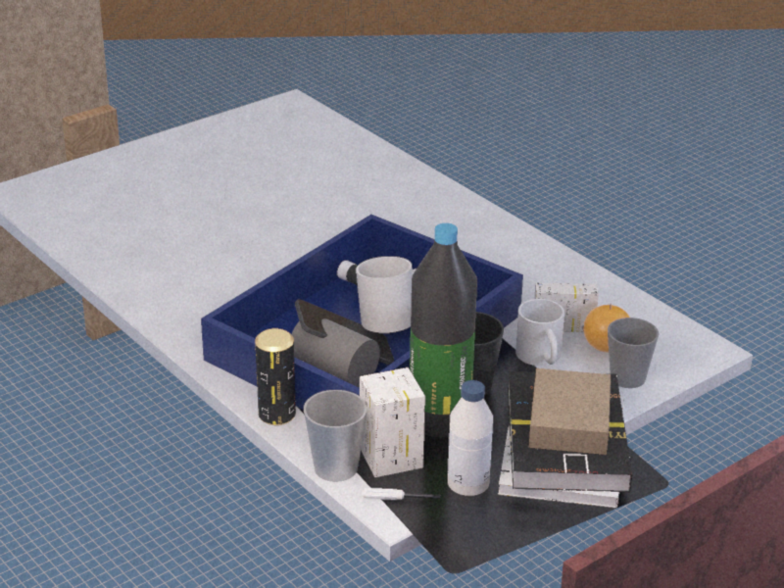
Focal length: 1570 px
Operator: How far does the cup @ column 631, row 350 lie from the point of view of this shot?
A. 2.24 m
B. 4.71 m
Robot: A
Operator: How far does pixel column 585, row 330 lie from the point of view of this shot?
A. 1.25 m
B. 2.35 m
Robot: B
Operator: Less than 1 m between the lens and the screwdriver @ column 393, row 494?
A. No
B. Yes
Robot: A
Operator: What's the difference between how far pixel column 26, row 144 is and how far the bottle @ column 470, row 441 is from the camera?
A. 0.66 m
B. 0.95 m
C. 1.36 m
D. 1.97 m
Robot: D
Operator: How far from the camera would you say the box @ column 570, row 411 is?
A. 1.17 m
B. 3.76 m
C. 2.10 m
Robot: C
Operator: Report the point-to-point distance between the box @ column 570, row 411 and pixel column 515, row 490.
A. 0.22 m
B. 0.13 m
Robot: B
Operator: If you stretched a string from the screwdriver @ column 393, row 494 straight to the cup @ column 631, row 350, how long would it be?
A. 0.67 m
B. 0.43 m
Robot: B
